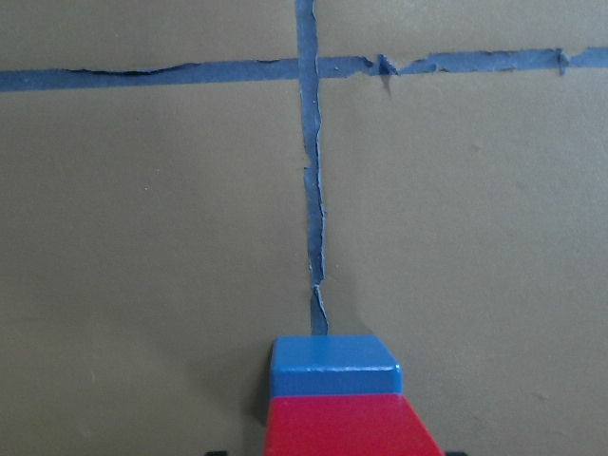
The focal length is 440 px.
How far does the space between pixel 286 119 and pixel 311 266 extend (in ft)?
0.240

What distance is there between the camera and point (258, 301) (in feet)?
0.709

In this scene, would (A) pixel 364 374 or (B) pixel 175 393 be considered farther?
(B) pixel 175 393

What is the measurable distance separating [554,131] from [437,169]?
0.204 feet

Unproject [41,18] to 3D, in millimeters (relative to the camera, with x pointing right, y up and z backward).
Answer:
(-127, 103, -212)

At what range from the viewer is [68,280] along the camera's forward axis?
21.3 centimetres

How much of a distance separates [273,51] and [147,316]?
143mm

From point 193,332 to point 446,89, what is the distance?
17.2 centimetres

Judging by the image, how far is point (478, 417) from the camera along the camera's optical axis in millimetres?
220

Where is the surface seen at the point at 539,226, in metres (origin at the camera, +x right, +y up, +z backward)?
(0.117, 0.002, -0.220)

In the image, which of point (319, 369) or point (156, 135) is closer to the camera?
point (319, 369)

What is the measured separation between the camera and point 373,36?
0.217 metres

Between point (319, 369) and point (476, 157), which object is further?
point (476, 157)

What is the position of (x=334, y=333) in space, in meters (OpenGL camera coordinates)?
(0.015, -0.051, -0.217)

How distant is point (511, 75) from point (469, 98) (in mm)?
24

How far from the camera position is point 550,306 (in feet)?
0.724

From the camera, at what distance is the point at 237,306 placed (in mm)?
216

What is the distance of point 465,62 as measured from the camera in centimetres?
21.9

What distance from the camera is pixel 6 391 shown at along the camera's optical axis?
0.212 meters

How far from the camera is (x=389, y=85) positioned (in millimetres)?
218

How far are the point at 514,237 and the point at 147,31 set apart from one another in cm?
20.7
